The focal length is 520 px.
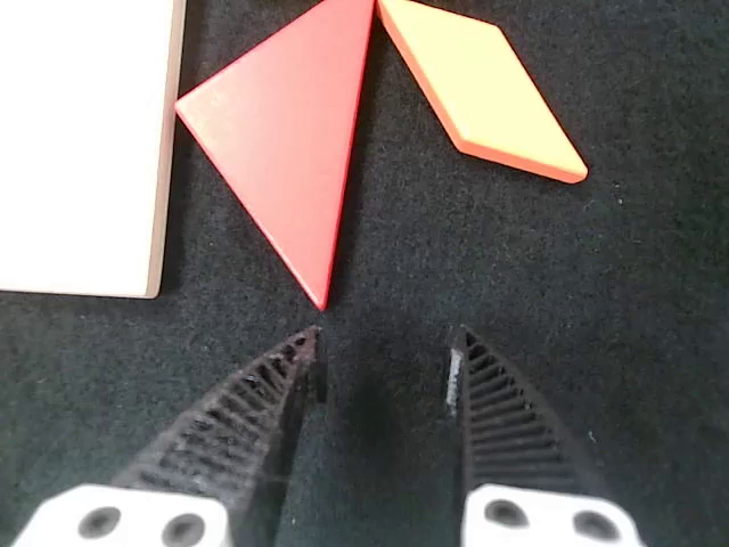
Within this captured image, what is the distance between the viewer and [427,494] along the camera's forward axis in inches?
5.55

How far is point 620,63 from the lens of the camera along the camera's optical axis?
0.502 feet

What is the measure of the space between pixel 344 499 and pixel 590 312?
86 millimetres

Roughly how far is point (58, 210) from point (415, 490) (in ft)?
0.405

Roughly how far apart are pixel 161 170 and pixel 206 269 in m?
0.030

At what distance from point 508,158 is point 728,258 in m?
0.068

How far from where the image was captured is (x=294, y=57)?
0.144 metres

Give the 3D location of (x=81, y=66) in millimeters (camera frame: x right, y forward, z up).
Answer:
(-79, 148, 57)

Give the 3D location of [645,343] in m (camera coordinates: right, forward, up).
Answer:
(0.081, 0.146, -0.022)

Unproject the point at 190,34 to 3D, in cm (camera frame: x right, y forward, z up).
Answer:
(-4.8, 15.0, 6.7)

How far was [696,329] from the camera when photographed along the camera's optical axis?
14.7 cm

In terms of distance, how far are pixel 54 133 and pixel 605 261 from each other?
0.159m

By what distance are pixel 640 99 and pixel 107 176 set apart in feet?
0.504

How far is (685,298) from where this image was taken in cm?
14.7

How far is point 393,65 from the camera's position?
0.152 metres

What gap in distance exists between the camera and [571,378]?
14.5cm

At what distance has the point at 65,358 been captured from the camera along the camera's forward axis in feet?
0.466

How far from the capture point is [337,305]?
5.74 inches
